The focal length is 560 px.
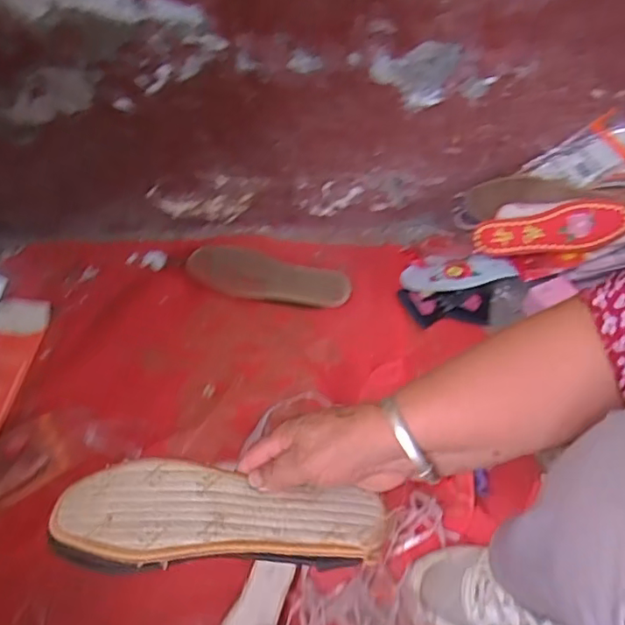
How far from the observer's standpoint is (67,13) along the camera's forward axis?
63.1 centimetres

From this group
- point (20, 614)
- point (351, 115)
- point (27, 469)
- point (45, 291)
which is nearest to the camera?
point (20, 614)

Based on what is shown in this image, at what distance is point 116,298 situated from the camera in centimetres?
88.2

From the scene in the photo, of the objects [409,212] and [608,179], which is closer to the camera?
[608,179]

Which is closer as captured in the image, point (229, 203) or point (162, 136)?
point (162, 136)

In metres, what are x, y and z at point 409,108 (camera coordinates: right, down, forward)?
(0.138, -0.291, 0.775)

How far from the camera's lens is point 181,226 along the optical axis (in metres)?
0.955

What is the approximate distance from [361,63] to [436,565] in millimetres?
610

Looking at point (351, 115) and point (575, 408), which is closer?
point (575, 408)

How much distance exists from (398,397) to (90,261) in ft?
2.244

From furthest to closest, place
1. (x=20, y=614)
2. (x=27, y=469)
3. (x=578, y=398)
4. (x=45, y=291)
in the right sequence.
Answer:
(x=45, y=291) → (x=27, y=469) → (x=20, y=614) → (x=578, y=398)

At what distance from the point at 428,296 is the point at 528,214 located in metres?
0.192

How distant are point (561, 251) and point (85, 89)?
718 millimetres

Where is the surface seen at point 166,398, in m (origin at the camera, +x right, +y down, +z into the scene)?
(-0.200, 0.115, 0.778)

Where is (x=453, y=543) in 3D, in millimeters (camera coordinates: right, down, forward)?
(160, 259, 677)

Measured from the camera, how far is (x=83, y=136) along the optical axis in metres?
0.785

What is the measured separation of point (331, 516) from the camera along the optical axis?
0.399 meters

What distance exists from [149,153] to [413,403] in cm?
61.8

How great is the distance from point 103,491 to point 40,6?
1.837 ft

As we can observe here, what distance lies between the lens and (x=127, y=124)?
77.1 centimetres

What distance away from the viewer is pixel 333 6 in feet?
2.165

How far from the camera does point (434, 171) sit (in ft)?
2.882

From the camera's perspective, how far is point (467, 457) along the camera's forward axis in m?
0.383
